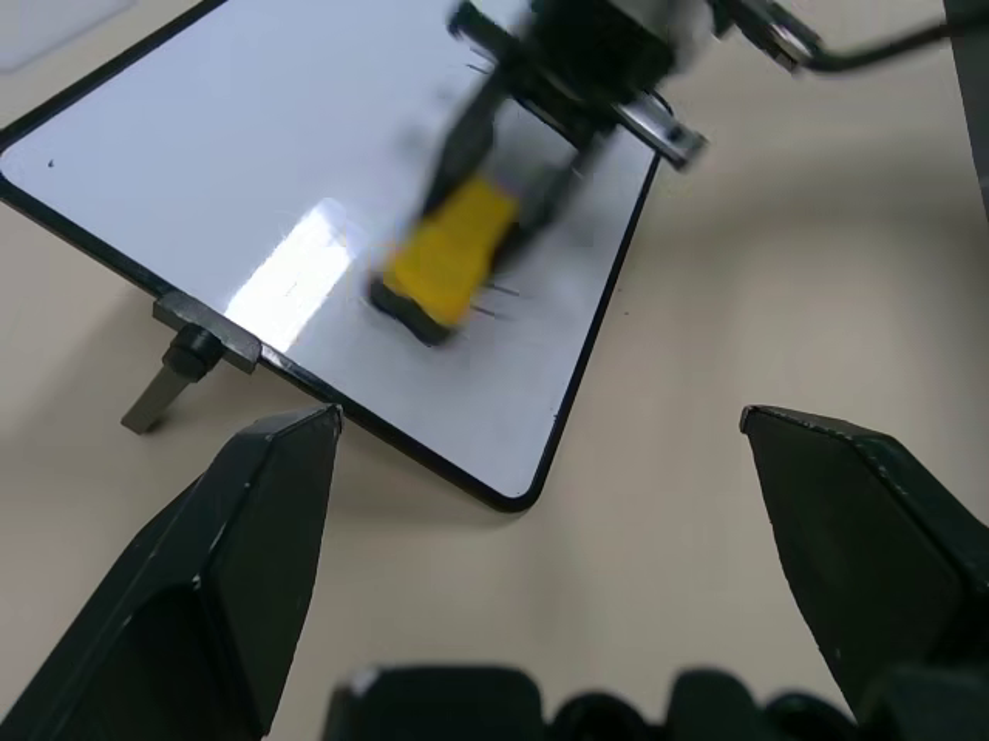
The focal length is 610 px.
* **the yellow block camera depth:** 0.209 meters
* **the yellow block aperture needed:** 0.029 meters
